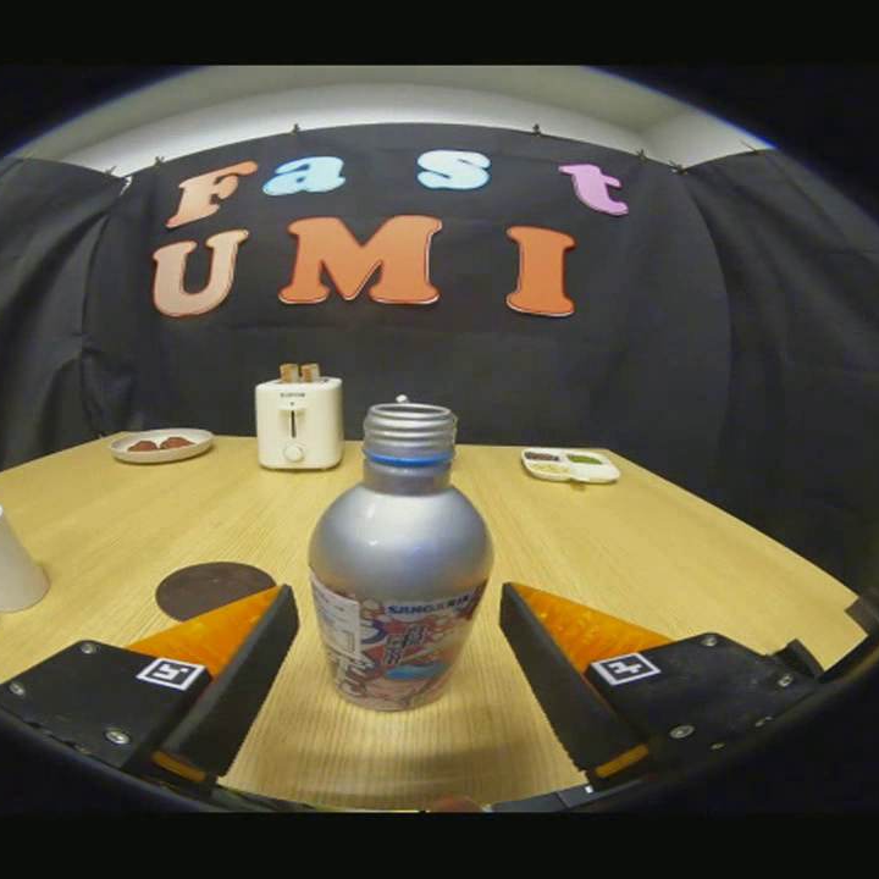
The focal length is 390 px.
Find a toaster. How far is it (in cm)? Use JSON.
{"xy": [297, 421], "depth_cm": 61.8}
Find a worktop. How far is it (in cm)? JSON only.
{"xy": [630, 549], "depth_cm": 34.0}
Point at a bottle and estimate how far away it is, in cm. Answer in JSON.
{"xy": [399, 574], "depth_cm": 12.6}
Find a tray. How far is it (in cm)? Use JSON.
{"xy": [570, 466], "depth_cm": 60.3}
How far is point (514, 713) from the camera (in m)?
0.156
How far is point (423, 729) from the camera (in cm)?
14.8
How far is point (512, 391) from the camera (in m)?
0.862
